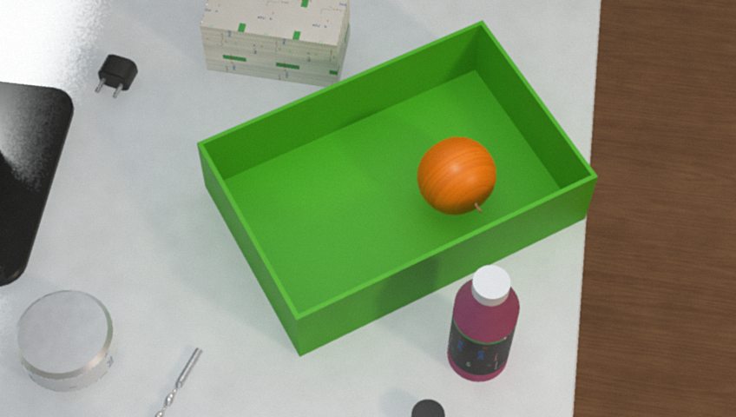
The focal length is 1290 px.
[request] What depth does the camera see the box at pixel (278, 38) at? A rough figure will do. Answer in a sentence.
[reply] From where the picture was taken, the box at pixel (278, 38) is about 123 centimeters away.
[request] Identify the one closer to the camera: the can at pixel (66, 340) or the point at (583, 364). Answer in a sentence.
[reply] The nearer to the camera, of the can at pixel (66, 340) and the point at (583, 364), is the can at pixel (66, 340).
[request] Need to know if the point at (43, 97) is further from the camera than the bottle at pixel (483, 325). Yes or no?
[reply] yes
